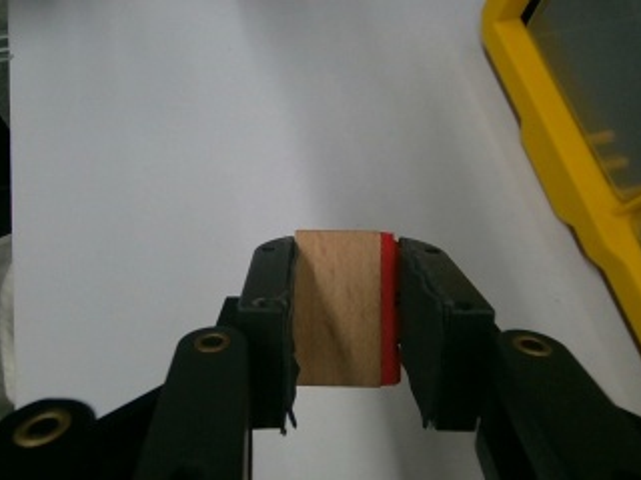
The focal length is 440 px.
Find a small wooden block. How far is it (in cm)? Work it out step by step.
Pixel: (339, 261)
Edges: (337, 231), (337, 385)
Apparent span = 385 - 231 = 154 px
Actual span ≈ 3.1 cm
Distance = focal length · actual span / apparent span = 440 · 3.1 / 154 = 8.9 cm
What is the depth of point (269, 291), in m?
0.076
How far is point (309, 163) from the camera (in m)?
0.236
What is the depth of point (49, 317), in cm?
20.7
